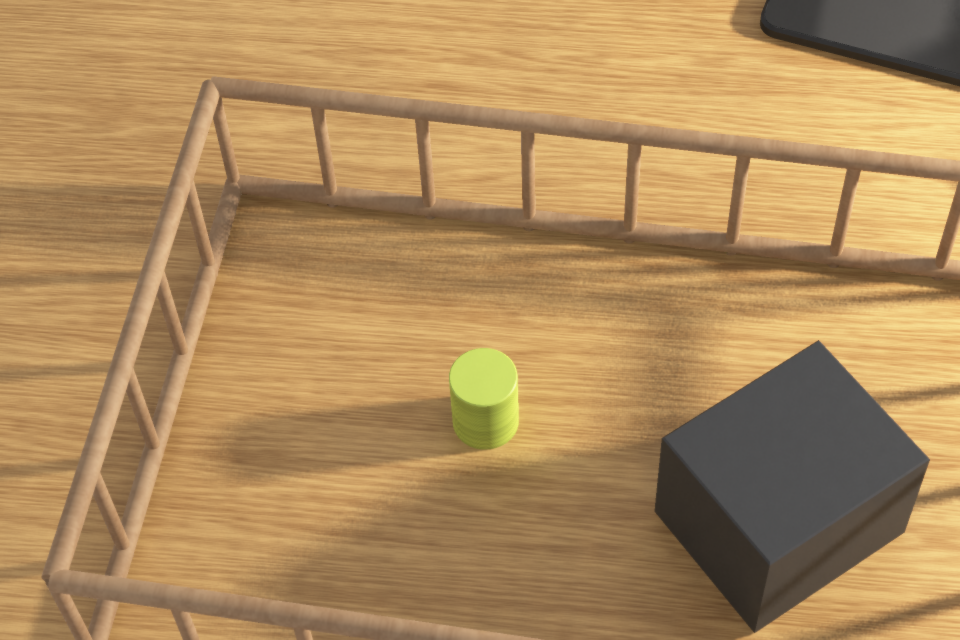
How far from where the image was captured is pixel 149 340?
2.846ft

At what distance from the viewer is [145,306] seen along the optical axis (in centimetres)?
77.9

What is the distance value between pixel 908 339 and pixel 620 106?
0.617ft

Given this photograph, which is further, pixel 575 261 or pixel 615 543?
pixel 575 261

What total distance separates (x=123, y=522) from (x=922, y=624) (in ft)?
1.11

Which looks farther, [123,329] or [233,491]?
[233,491]

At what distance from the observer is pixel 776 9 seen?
3.134ft

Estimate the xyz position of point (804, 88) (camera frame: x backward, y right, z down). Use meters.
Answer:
(-0.937, 0.162, -0.116)

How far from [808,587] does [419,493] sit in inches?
6.75

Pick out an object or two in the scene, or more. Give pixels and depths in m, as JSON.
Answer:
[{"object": "cylinder", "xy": [484, 398], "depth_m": 0.800}]

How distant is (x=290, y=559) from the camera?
0.80m

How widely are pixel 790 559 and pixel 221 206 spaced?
0.33 m

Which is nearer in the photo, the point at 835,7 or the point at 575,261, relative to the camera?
the point at 575,261

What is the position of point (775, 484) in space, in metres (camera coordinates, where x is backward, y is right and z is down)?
(-0.742, 0.117, 0.065)

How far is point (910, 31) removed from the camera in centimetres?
94.4

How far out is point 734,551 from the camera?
750 mm

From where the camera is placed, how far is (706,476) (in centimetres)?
74.5

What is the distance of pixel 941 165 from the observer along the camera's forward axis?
31.68 inches
